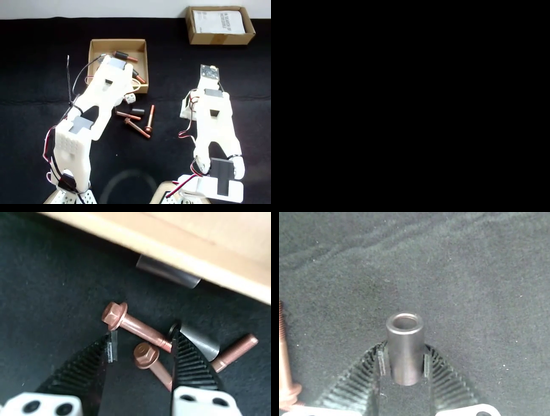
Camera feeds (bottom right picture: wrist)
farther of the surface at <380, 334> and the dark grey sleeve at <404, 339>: the surface at <380, 334>
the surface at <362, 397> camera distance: 9cm
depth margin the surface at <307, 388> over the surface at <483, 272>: 3cm
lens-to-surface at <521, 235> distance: 13cm
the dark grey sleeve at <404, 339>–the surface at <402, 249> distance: 6cm
